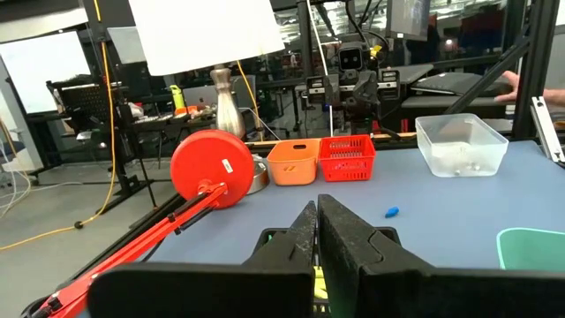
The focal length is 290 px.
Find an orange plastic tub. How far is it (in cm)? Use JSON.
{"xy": [285, 169], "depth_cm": 57.2}
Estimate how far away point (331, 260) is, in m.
0.083
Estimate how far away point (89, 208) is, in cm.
256.4
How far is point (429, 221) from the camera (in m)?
0.415
